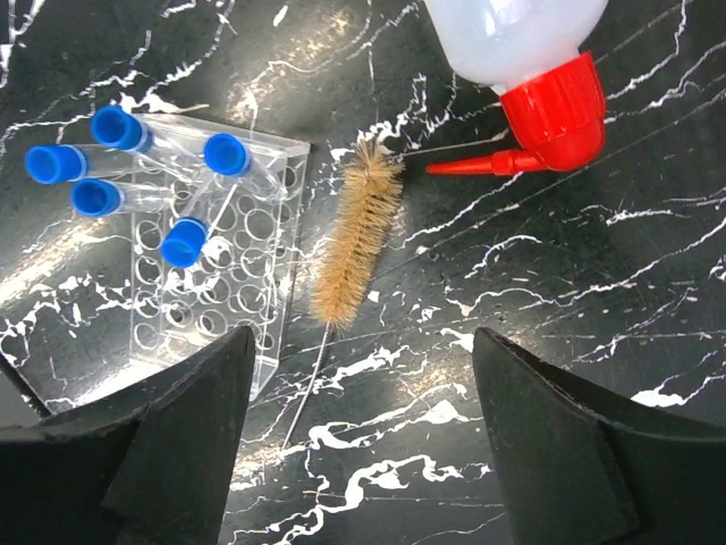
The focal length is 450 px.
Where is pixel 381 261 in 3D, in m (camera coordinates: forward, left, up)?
(0.233, -0.007, 0.008)

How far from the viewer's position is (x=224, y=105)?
22.2 cm

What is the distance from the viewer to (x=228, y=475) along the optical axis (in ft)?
0.36

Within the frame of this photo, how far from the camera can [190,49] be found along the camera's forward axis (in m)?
0.22

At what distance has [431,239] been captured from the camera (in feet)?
0.74

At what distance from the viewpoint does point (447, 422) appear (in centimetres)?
25.7

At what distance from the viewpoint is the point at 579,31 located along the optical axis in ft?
0.48

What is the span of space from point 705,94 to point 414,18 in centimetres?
12.6

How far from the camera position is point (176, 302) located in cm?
26.4

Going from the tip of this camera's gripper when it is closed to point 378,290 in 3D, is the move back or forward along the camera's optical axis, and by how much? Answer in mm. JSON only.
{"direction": "forward", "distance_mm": 89}

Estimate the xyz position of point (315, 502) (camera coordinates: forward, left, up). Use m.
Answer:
(0.296, 0.035, -0.150)

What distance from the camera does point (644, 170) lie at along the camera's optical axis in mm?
196

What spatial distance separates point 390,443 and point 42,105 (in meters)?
0.28

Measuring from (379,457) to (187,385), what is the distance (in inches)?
8.13

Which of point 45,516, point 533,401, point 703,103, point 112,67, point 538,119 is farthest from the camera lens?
point 112,67

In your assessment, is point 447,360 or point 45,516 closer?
point 45,516

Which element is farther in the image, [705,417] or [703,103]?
[705,417]

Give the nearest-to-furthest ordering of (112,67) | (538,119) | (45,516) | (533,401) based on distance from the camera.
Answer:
1. (45,516)
2. (533,401)
3. (538,119)
4. (112,67)

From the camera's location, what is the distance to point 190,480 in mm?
87

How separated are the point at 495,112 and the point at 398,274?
9.0 cm

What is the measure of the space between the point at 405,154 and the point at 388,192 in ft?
0.08

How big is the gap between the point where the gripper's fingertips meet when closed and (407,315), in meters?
0.09

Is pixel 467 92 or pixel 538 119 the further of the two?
pixel 467 92

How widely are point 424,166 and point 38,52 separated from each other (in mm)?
212

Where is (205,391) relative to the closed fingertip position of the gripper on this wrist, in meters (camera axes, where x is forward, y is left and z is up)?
(-0.054, 0.033, -0.005)

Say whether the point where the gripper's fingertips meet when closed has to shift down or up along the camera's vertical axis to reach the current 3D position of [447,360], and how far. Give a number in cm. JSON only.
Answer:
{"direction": "down", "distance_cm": 2.6}

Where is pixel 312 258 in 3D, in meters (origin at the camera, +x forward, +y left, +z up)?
(0.239, 0.030, 0.010)
